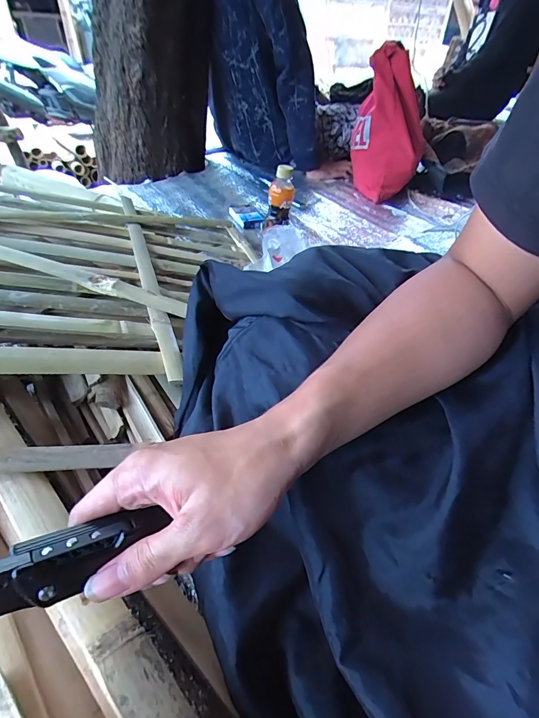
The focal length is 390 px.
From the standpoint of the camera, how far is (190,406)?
1.262 ft

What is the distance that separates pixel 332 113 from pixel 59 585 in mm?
1329

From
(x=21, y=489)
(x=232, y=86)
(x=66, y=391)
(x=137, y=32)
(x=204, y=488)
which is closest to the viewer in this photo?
(x=204, y=488)

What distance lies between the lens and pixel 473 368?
0.32 m

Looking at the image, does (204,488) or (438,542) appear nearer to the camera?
(204,488)

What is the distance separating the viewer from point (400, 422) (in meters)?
0.30

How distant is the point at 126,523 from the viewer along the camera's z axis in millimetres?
212

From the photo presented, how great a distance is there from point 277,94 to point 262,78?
0.175ft

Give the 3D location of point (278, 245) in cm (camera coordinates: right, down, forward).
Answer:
(1.6, -20.0, 68.5)

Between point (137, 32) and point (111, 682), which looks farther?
point (137, 32)

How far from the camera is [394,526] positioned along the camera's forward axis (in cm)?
28.6

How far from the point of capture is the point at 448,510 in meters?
0.27

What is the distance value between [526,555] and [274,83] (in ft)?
3.74

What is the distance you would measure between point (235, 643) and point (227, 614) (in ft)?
0.06

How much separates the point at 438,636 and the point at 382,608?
0.130 ft

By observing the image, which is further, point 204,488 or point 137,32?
point 137,32

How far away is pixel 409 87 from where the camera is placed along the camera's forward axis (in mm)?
1022

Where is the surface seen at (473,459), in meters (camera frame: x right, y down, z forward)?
(0.144, 0.071, 0.276)

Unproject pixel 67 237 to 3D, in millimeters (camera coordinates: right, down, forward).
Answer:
(-284, -171, 548)

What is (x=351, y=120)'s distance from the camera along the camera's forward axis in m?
1.19

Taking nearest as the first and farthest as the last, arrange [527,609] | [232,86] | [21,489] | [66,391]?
[527,609] → [21,489] → [66,391] → [232,86]

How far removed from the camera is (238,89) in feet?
3.41

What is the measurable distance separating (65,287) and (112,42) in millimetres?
815
